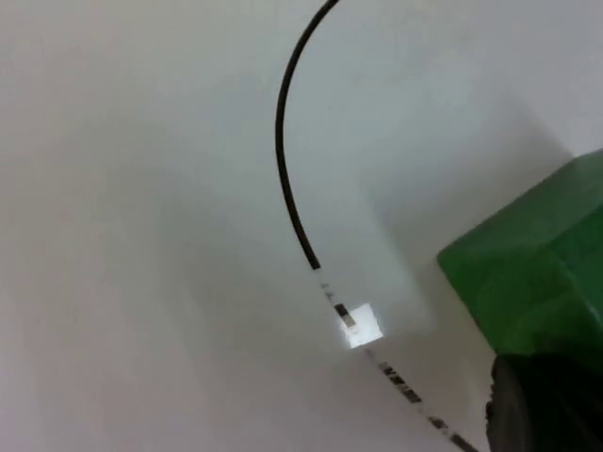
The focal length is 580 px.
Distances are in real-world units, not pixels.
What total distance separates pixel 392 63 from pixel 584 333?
0.285 ft

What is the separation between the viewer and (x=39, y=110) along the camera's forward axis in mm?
141

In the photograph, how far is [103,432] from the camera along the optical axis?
5.32 inches

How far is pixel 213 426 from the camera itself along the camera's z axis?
139 mm

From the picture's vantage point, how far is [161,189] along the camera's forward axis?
14.3 cm

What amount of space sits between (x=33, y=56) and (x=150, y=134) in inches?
1.31

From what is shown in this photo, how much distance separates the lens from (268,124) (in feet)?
0.49

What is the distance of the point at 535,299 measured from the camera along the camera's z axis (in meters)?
0.12

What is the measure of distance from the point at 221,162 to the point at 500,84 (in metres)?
0.08

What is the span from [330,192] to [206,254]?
0.04 m

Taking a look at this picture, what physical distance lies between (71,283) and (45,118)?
0.04 meters

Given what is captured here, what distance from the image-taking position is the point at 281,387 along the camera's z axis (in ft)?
0.47

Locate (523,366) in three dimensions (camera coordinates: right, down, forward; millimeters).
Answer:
(41, 25, 110)

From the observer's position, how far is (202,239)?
0.14 m

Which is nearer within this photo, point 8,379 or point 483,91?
point 8,379

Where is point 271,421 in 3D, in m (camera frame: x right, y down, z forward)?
(-0.008, 0.045, 0.142)

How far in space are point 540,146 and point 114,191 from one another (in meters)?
0.11

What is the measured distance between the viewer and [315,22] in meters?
0.15

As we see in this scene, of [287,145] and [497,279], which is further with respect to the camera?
[287,145]

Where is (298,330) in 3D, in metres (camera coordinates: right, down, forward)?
(-0.002, 0.024, 0.145)
